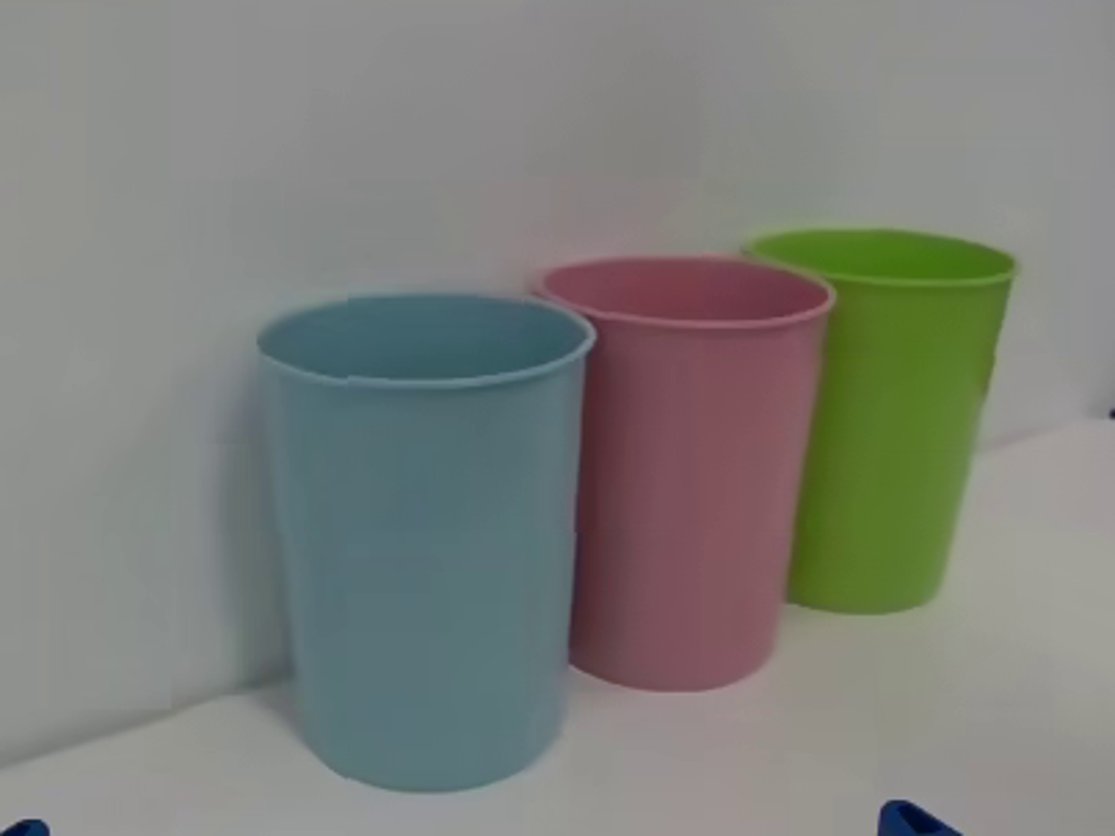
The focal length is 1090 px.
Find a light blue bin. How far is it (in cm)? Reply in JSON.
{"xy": [426, 492], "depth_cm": 48.4}
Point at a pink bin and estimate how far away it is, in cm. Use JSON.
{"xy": [699, 406], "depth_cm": 56.0}
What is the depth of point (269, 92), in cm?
53.5
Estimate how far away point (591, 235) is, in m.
0.665
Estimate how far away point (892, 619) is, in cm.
71.3
